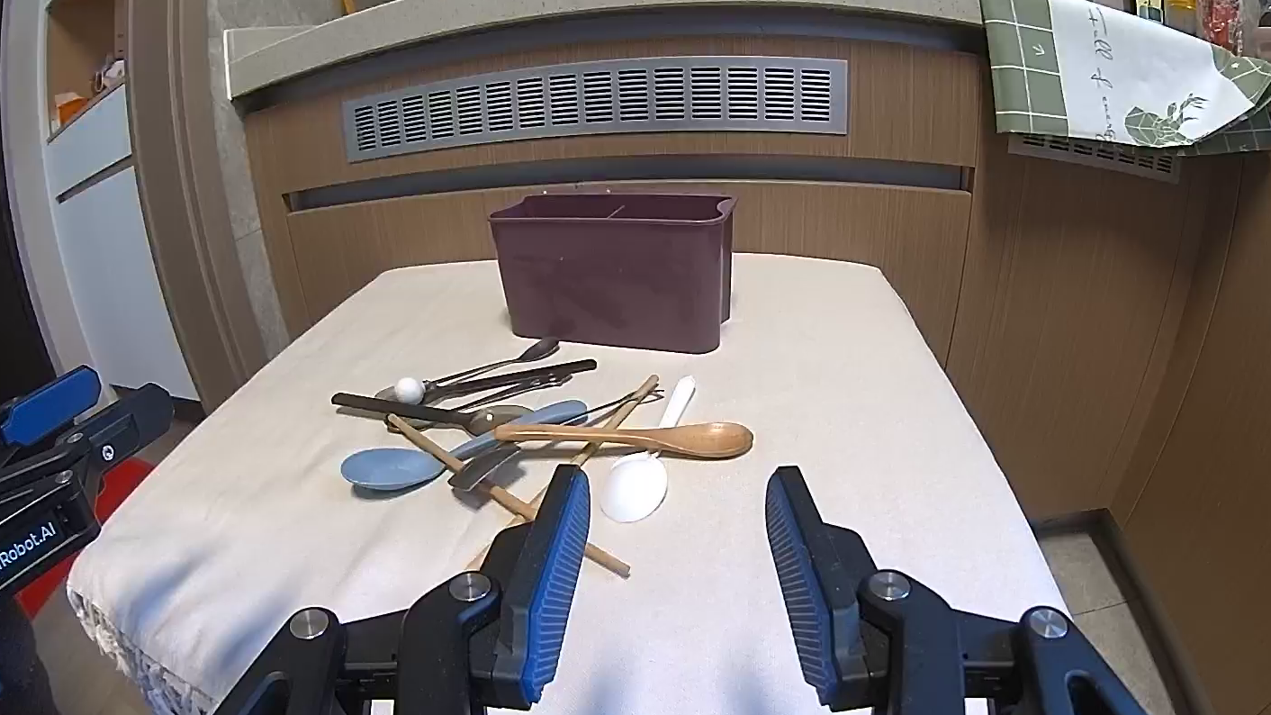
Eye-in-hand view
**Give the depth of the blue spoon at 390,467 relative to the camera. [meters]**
0.291 m.

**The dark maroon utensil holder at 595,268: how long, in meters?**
0.184 m.

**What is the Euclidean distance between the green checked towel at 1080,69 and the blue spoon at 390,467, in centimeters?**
71.3 cm.

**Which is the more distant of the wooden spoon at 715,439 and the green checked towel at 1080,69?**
The green checked towel.

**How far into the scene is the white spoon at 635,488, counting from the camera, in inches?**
11.3 in.

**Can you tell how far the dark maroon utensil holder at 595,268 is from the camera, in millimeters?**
410 mm.

